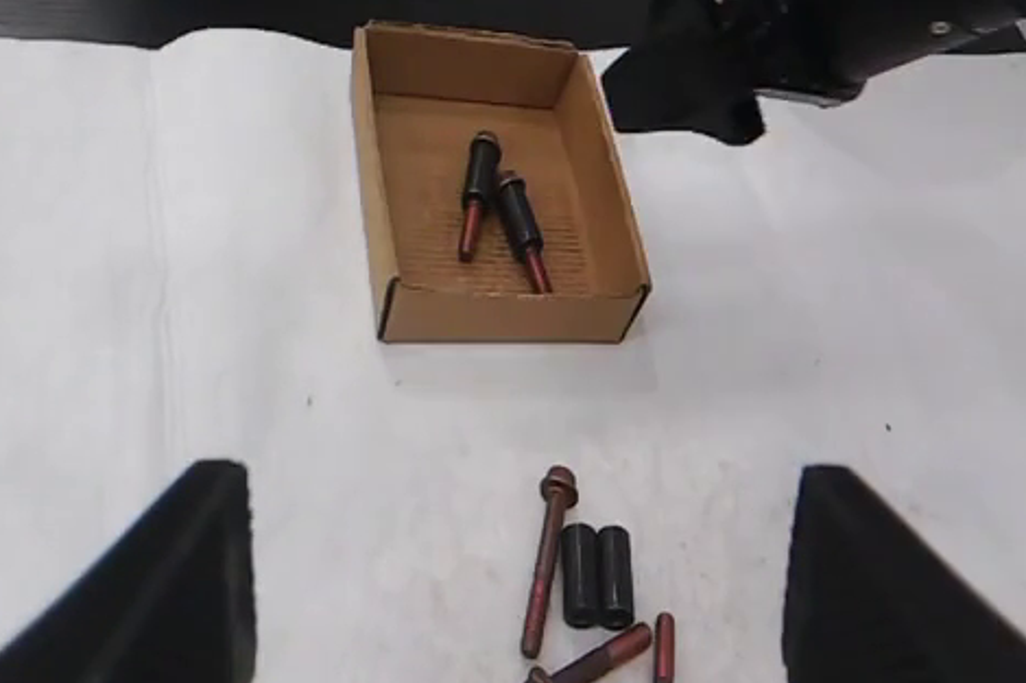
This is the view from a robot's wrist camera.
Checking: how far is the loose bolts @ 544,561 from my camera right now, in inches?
17 in
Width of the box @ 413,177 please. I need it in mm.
129 mm
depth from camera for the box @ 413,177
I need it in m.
0.53 m
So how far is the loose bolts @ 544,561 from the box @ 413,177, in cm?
20 cm
